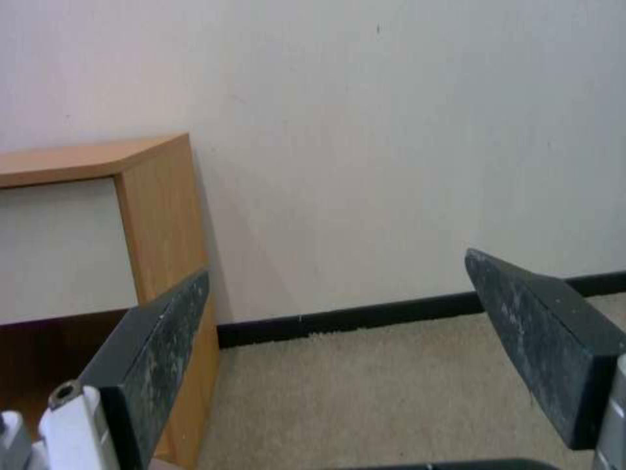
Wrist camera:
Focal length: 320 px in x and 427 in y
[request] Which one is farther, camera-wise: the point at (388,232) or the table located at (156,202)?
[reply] the point at (388,232)
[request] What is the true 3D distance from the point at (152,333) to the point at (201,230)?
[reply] 27.8 inches
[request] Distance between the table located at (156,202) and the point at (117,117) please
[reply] 11.9 inches
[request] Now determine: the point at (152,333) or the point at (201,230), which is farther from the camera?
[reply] the point at (201,230)
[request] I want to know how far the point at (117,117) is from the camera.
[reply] 28.0 inches
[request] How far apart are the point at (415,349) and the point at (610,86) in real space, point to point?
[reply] 26.6 inches
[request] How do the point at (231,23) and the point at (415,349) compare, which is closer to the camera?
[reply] the point at (231,23)
